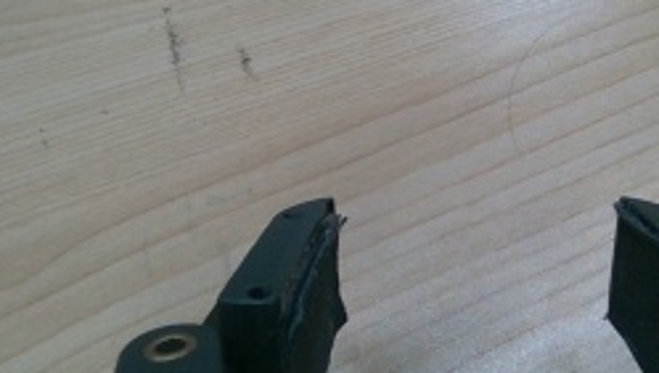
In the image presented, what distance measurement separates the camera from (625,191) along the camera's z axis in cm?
13.9

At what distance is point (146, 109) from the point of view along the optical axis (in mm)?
186

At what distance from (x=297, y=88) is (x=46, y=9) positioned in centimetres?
10.4

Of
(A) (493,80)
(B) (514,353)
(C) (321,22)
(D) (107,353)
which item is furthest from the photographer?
(C) (321,22)

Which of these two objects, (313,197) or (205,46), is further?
(205,46)

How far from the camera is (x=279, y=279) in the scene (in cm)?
7.8

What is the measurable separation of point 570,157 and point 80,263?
13.2 cm

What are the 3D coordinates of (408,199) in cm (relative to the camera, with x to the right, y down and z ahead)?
(2.1, 0.4, 15.0)

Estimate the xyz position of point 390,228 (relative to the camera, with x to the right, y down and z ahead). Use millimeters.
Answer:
(16, 11, 147)

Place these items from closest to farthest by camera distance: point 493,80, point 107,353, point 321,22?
point 107,353, point 493,80, point 321,22

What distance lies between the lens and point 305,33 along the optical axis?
193mm

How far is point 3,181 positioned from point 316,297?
13.0cm

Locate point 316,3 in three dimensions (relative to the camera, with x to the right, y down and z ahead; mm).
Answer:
(-4, -62, 200)

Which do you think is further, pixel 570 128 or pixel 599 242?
pixel 570 128

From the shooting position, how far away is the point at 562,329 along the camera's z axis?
0.12 metres

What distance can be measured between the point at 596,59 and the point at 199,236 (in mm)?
125

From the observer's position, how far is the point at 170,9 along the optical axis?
21.1 centimetres

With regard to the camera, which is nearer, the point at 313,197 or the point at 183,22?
the point at 313,197

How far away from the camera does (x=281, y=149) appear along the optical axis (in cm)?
16.8

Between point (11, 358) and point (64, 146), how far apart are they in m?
0.06

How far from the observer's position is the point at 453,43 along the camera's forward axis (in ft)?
0.59

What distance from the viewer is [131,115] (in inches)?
7.32
